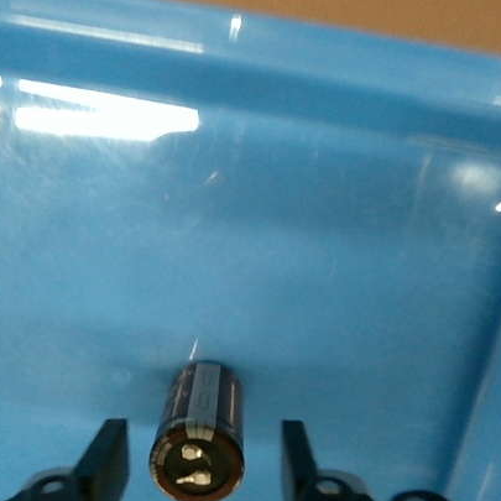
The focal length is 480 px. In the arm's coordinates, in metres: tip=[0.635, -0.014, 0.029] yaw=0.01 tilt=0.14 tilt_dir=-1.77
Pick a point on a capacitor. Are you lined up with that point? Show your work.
Capacitor: pixel (199, 431)
Spot straight below the gripper: (202, 462)
Gap right in the picture ≈ 0.001 m
Gap up in the picture ≈ 0.020 m
Picture right, in the arm's axes = (cos(yaw), sin(yaw)) = (cos(0.01), sin(0.01)) = (1.000, 0.010)
Picture up, in the arm's axes = (-sin(yaw), cos(yaw)) = (-0.010, 1.000)
Move = gap right · picture right + gap up · picture up = 0.001 · (1.000, 0.010) + 0.020 · (-0.010, 1.000) = (0.001, 0.020) m
Goal = tip + move = (0.635, -0.014) + (0.001, 0.020) = (0.636, 0.006) m
Distance to move = √(0.001² + 0.020²) = 0.02002 m
Lined up (within 0.02 m)? 0.02002 ≥ 0.02, so no
